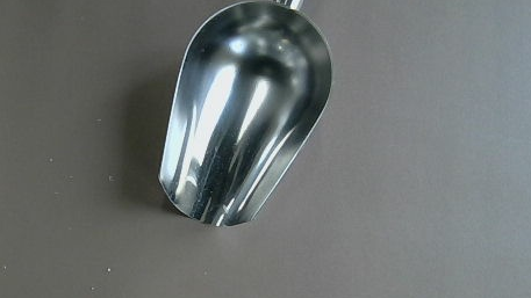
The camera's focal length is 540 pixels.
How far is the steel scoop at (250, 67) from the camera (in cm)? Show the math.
True span ≈ 9.6 cm
Edge pixels: (187, 49), (329, 90)
Span in pixels = √((329 − 187)² + (90 − 49)²) = 148 px
Distance from the camera = focal length × true span ÷ span in pixels = 540 × 9.6 ÷ 148 = 35.0 cm
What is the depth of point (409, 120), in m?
0.39
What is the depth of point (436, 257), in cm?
37.1
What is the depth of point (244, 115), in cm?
36.1
